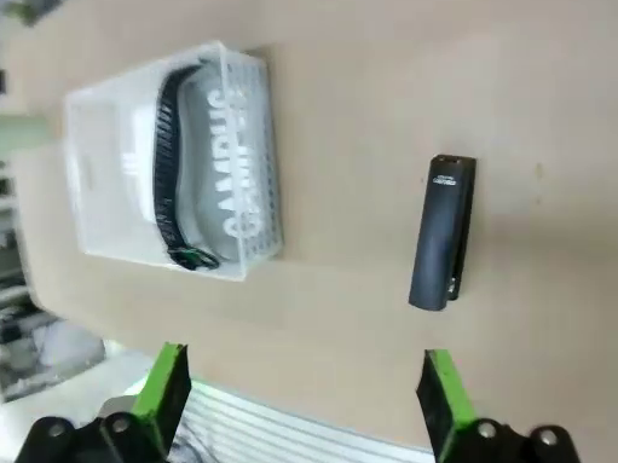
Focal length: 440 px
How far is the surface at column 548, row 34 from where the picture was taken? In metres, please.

0.258 metres

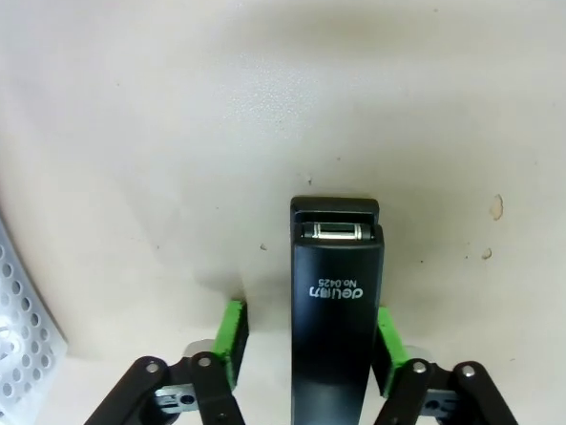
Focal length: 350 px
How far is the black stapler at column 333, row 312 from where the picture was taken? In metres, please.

0.106 metres

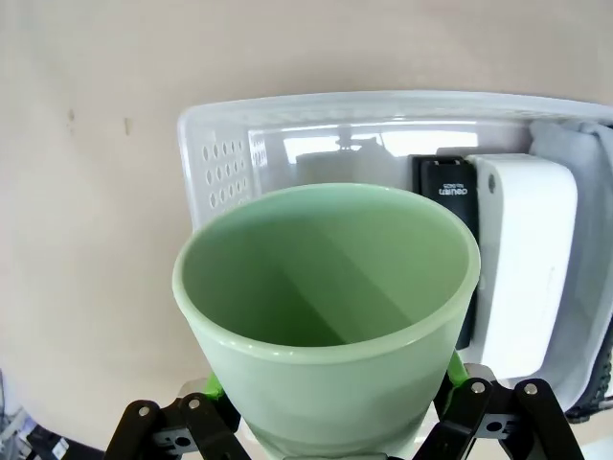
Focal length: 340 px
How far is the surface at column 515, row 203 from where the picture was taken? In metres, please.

0.151 metres

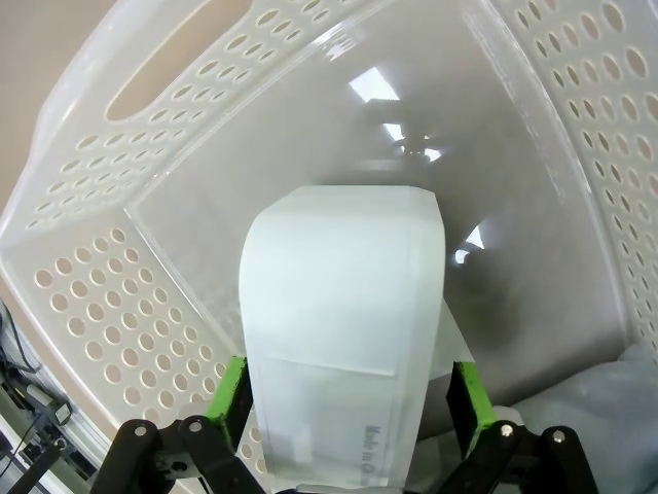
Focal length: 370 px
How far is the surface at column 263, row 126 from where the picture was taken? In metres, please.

0.144 metres

